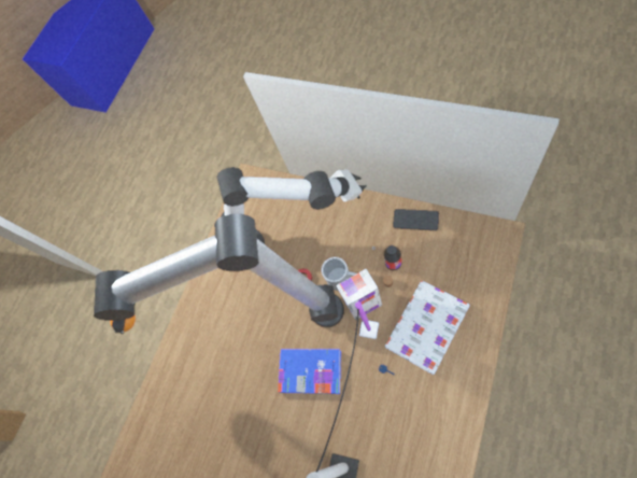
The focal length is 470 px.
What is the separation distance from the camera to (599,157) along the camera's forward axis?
2.321 m

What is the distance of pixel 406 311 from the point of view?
1.421 metres

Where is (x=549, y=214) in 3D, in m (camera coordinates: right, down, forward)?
(1.130, -0.118, 2.257)

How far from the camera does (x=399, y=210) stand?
1574 millimetres

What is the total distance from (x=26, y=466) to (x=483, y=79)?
311.8cm

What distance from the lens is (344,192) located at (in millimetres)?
1373

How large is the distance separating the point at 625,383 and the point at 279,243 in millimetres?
1561

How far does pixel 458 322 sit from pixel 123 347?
5.889ft

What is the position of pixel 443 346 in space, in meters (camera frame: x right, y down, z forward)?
(0.368, 0.315, 1.360)

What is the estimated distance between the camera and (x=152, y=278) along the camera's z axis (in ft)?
3.210

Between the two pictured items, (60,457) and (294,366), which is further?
(60,457)

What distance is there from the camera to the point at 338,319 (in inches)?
56.82

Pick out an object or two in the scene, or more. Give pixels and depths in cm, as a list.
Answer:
- bottle (393, 257): 142.0 cm
- box (361, 292): 130.0 cm
- book (427, 326): 139.0 cm

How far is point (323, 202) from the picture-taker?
129.8 centimetres

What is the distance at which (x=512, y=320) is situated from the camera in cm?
209.9

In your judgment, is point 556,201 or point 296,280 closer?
point 296,280

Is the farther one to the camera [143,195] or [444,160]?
[143,195]

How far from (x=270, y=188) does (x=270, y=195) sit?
19 mm
